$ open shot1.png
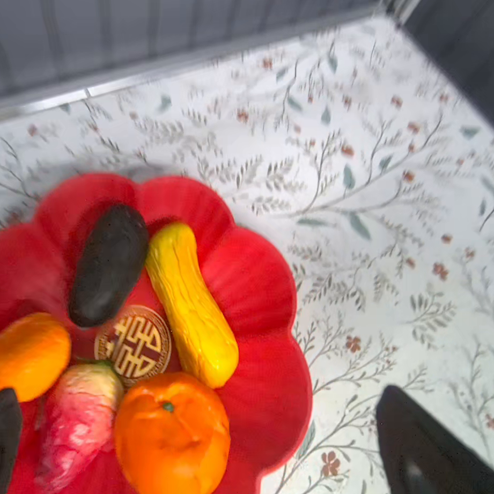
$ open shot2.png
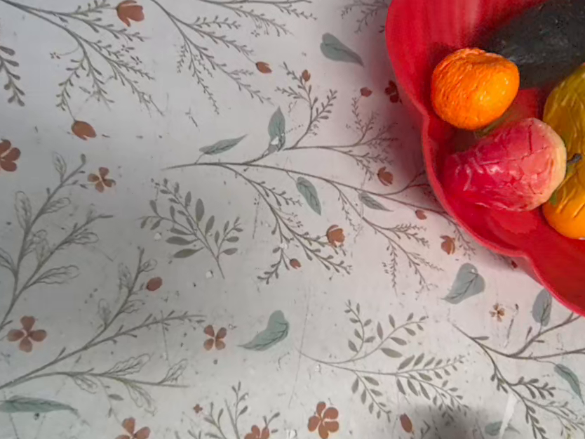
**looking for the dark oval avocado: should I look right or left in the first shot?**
left

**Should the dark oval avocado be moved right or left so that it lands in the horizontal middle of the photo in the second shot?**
left

